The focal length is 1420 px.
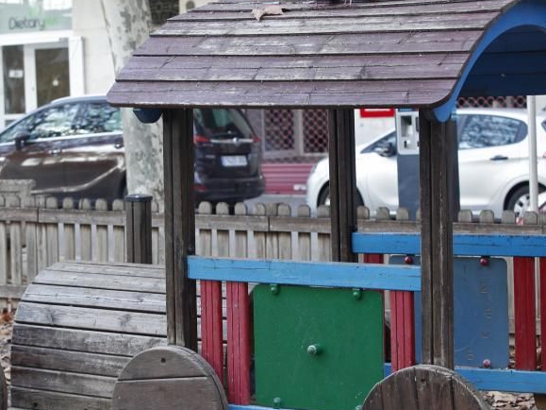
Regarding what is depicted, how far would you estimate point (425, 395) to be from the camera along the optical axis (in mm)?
5529

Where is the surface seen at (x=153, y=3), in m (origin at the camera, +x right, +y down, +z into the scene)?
(-2.08, -3.50, 24.73)

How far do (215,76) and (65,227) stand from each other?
6.29 metres

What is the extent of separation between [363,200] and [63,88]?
10162 millimetres

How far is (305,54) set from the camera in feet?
18.7

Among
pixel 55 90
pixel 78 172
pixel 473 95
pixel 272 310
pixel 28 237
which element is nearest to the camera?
pixel 272 310

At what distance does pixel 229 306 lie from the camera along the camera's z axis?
621 centimetres

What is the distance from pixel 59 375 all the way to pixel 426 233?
218cm

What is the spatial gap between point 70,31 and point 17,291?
1439 cm

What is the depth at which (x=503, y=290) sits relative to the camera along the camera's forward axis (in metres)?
6.69

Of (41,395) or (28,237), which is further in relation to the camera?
(28,237)

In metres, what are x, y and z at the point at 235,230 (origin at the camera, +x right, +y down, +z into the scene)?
(-0.29, 0.19, 10.91)

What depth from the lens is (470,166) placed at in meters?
16.7

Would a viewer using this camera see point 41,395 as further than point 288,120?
No

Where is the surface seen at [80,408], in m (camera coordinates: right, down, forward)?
(-0.92, 0.97, 6.76)

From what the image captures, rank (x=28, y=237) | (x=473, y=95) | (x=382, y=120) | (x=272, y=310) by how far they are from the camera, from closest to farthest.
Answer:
(x=272, y=310) → (x=473, y=95) → (x=28, y=237) → (x=382, y=120)

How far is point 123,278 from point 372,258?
58.7 inches

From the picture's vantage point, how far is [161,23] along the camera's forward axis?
965 inches

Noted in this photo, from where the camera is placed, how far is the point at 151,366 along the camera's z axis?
6241mm

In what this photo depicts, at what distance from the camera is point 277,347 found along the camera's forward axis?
6.12 meters

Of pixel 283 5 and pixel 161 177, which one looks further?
pixel 161 177

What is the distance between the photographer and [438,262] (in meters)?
5.51

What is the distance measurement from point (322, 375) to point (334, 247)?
4.39 ft
